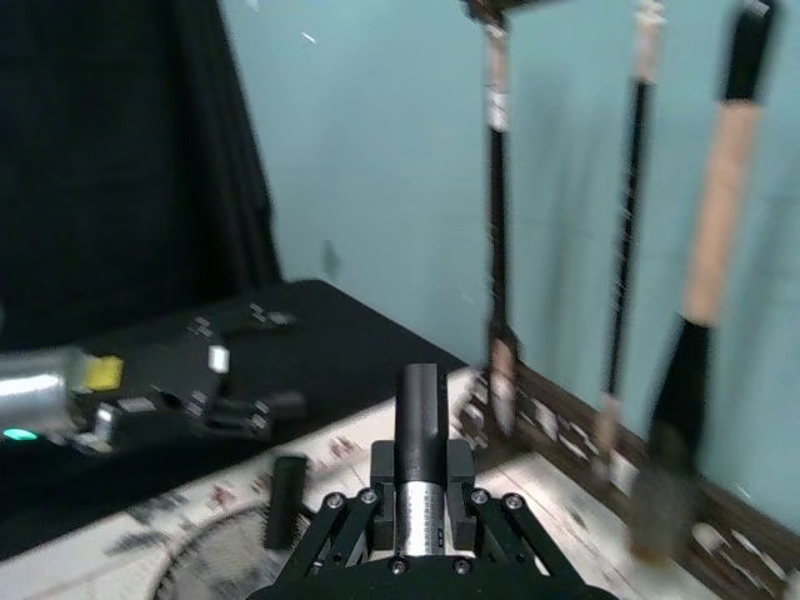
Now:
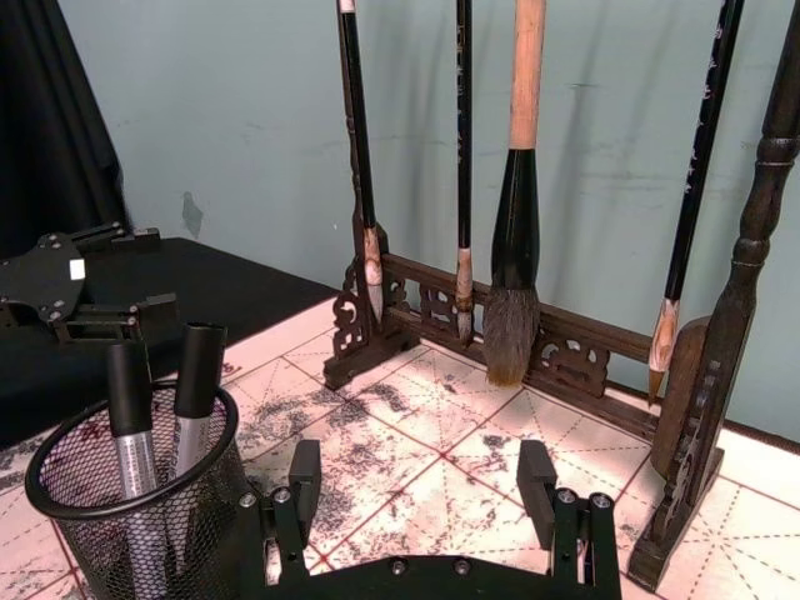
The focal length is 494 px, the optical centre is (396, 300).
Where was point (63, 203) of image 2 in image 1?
[223, 240]
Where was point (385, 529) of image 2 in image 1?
out of view
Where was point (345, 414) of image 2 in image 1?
hidden
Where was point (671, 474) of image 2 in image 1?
out of view
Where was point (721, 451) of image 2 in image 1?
out of view
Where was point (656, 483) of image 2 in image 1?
out of view
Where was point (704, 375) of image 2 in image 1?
out of view
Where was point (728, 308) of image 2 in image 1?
out of view
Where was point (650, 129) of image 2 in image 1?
out of view
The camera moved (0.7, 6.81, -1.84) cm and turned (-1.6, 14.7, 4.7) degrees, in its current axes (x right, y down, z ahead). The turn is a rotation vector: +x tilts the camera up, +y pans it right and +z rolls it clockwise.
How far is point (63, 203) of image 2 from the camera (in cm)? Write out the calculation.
Same point in image 1: (223, 240)
Lens distortion: small
Without the rotation = (223, 240) rotated by (1.6, -14.7, -4.7) degrees = (56, 239)
Parallax in y = 239 - 203 = 36 px
Pixels from centre = 239 - 300 = -61 px
Depth = (focal length · move down - pixels from centre · move ahead) / parallax = (494 · 6.81 - (-61) · (-1.84)) / 36 = (3364.14 - 112.24) / 36 = 3251.9 / 36 = 90.3 cm
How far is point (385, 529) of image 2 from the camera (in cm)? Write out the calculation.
Same point in image 1: out of view, so can't triangulate
Estimated depth ≈ 28.6 cm
